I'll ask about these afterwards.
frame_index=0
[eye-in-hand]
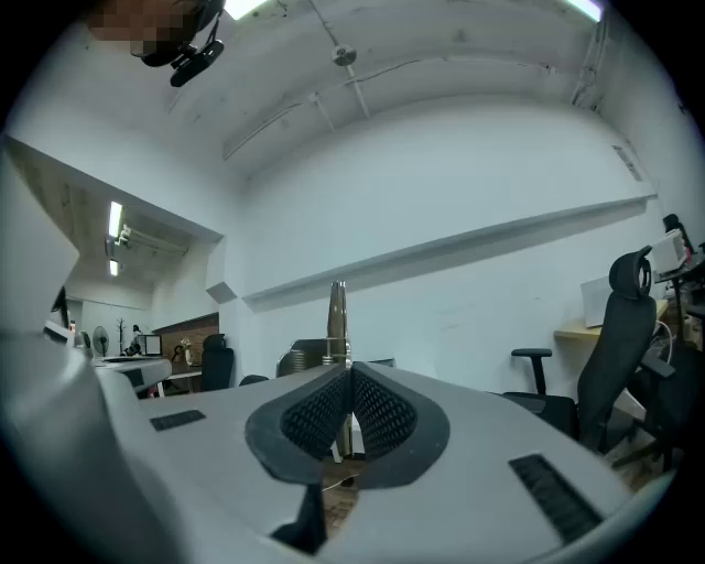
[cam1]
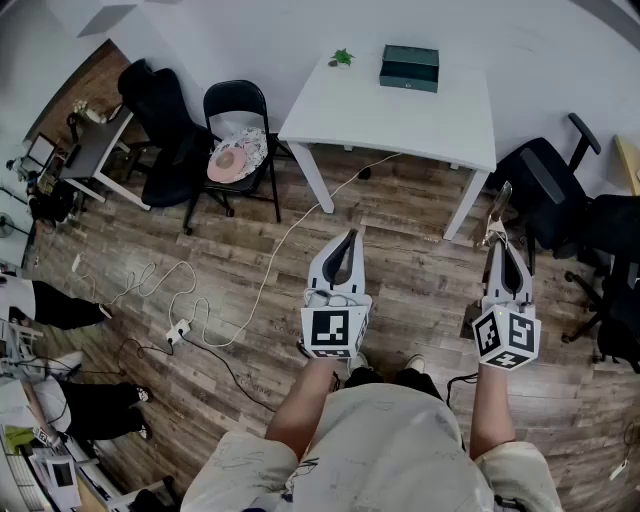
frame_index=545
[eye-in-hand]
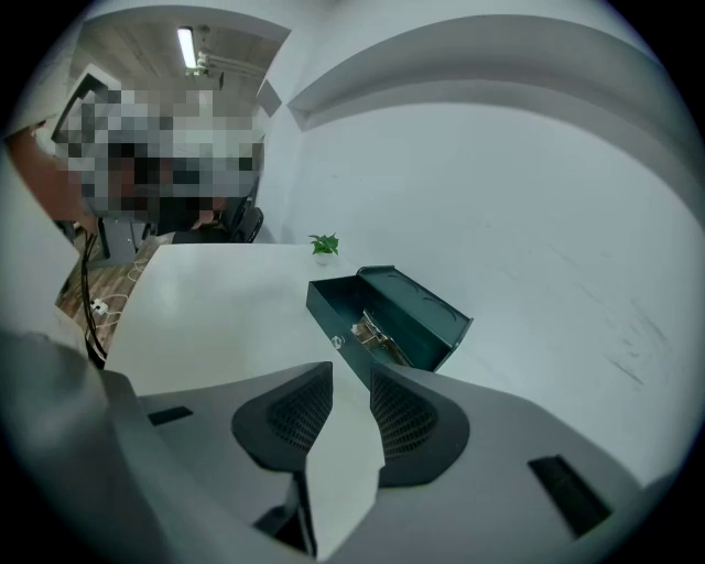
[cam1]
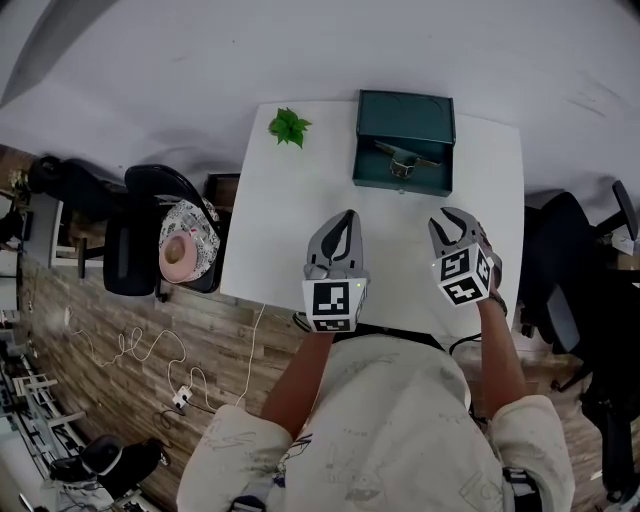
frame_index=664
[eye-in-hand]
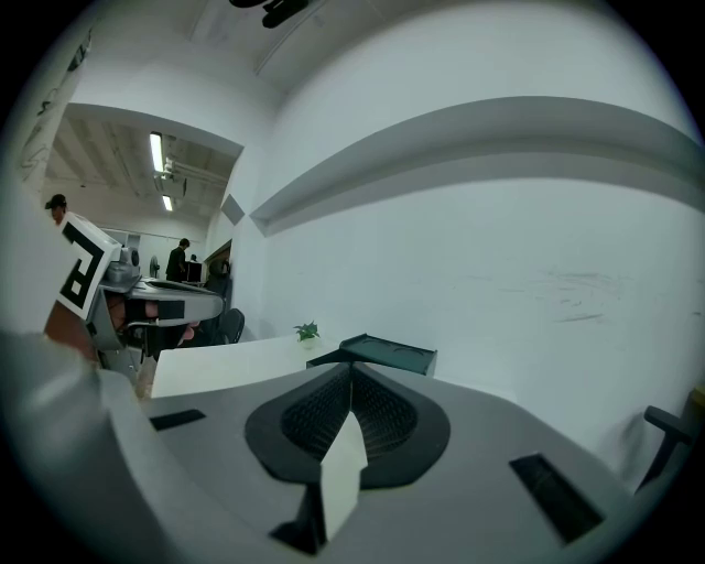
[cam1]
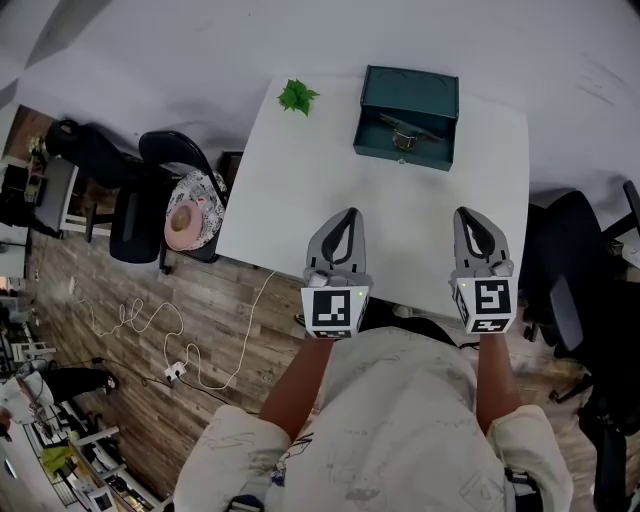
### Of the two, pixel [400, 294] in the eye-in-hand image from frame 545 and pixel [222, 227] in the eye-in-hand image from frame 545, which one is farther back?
Pixel [222, 227] in the eye-in-hand image from frame 545 is the farther one.

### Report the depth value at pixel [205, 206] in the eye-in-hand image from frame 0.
It's roughly 132 cm from the lens.

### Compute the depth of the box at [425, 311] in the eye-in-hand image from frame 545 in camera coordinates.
Roughly 31 cm from the viewpoint.

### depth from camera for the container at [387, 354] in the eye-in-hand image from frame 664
Roughly 42 cm.

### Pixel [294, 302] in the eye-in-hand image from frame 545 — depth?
The depth is 33 cm.

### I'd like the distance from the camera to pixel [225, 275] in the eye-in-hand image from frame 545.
33 cm, roughly.

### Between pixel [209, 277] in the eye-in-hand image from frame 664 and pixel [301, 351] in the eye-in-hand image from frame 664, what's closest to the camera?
Looks like pixel [301, 351] in the eye-in-hand image from frame 664.

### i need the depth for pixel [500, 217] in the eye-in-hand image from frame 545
That's 26 cm.

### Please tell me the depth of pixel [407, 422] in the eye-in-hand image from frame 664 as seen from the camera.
Roughly 6 cm.

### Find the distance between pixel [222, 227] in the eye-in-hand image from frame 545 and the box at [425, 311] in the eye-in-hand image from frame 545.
About 158 cm apart.

